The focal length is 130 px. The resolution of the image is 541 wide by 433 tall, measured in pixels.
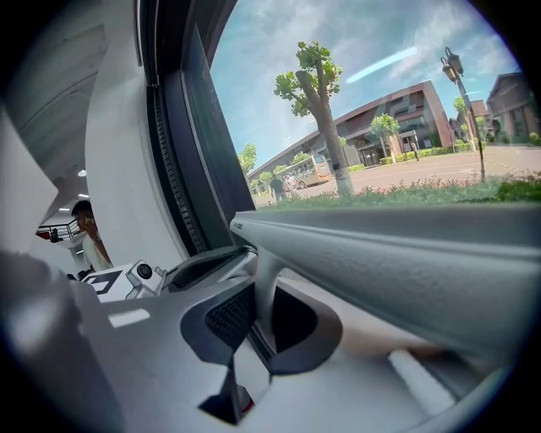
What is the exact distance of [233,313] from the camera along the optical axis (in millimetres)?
71

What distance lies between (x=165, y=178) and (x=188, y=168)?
65 mm

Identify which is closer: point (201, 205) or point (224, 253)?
point (224, 253)

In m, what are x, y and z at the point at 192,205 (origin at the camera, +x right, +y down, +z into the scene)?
(-0.177, -0.020, 0.278)

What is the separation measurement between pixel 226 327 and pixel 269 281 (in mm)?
43

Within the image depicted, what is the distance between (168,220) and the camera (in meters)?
0.30

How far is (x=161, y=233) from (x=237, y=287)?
342 mm

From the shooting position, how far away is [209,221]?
11.58 inches

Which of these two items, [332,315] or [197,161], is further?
[197,161]

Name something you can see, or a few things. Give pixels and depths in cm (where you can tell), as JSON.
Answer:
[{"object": "thin stem", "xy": [265, 288], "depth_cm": 8.3}, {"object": "person", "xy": [89, 232]}]

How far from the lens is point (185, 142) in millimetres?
261

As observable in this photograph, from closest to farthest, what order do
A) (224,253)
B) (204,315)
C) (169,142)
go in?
(204,315) < (224,253) < (169,142)

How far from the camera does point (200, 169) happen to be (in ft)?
0.93

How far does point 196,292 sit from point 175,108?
1.370 feet

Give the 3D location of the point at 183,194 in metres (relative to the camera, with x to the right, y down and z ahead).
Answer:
(-0.197, -0.044, 0.268)

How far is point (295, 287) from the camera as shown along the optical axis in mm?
80

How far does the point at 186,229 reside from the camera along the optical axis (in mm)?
278

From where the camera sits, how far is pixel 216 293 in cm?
6.8
